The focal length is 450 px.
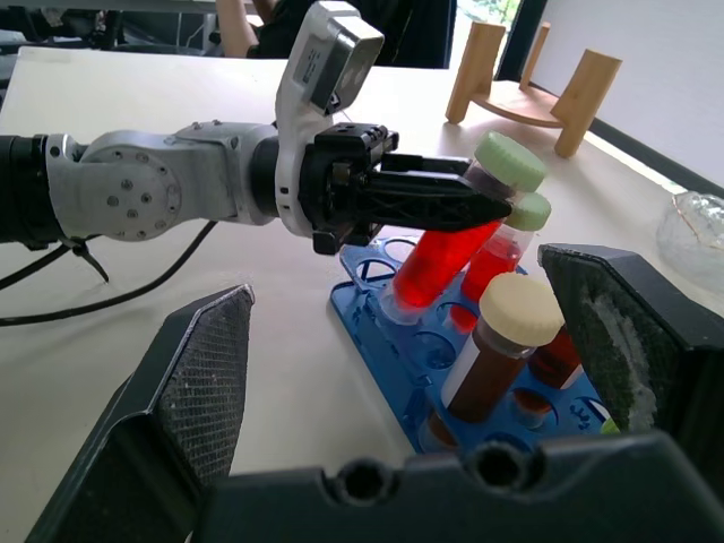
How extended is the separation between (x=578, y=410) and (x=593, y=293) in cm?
18.8

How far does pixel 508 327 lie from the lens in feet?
0.595

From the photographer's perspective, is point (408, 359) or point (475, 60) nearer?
point (408, 359)

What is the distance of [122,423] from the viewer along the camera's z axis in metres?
0.059

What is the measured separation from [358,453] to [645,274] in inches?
7.94

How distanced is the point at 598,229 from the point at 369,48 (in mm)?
401

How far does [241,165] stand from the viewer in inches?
9.35

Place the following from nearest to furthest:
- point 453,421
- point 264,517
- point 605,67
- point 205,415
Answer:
point 264,517 → point 205,415 → point 453,421 → point 605,67

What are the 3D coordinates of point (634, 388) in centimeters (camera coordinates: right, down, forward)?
(4.4, 1.8, 6.9)

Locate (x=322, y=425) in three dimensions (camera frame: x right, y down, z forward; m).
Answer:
(-0.019, 0.087, 0.250)

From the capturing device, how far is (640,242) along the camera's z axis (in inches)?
19.75

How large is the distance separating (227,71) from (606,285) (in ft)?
2.280

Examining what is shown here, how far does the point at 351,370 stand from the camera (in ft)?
0.935

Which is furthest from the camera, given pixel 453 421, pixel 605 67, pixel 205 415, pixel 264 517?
pixel 605 67

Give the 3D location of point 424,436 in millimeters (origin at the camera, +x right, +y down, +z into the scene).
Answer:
(36, 88, 237)

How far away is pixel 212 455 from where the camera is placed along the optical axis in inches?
2.82

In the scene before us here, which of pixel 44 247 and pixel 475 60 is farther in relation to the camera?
pixel 475 60

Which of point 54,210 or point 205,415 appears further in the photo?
point 54,210

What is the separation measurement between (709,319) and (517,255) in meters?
0.205

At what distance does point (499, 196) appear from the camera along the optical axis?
0.214 meters

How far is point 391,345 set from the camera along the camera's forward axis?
25.5 centimetres

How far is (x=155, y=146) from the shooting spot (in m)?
0.228

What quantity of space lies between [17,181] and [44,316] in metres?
0.081
